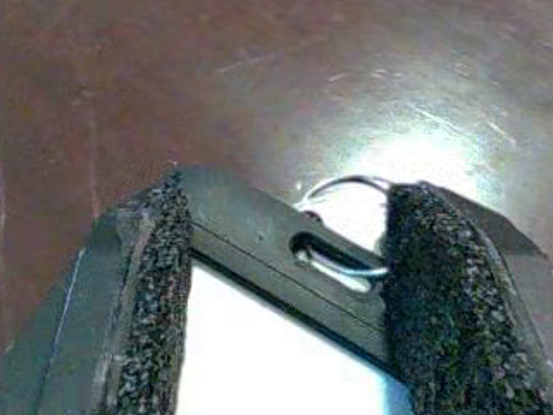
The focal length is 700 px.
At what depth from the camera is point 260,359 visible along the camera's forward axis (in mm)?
110

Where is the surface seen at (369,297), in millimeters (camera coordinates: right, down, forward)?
(15, 14, 115)

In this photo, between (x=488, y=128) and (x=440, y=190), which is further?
(x=488, y=128)

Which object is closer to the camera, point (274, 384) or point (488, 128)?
point (274, 384)

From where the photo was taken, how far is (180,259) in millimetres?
92

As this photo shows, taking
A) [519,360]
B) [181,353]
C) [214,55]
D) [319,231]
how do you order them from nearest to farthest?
1. [519,360]
2. [181,353]
3. [319,231]
4. [214,55]

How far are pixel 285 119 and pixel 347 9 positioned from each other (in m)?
0.03

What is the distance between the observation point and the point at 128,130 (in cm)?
13.4

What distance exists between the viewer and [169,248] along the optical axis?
3.56 inches

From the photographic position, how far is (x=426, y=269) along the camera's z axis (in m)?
0.10

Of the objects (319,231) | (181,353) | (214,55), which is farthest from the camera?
(214,55)

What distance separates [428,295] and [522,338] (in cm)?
1.8

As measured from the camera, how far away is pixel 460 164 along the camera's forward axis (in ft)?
0.42

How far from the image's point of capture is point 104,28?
5.88 inches

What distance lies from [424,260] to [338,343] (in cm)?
2.2

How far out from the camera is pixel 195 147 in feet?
0.43

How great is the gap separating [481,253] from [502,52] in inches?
2.73

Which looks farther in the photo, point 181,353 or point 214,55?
point 214,55

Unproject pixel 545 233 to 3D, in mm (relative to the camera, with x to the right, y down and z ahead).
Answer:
(45, 4, 122)

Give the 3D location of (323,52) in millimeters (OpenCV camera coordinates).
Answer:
(10, -32, 143)

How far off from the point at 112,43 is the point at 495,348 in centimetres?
10.3

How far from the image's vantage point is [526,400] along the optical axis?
74mm
